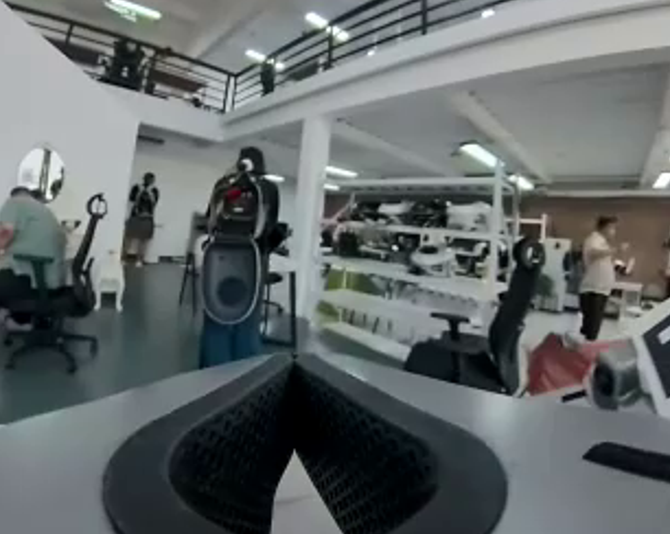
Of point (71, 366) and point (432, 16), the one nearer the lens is point (71, 366).
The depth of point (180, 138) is 4.63 meters.
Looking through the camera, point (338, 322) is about 3.80 meters away.
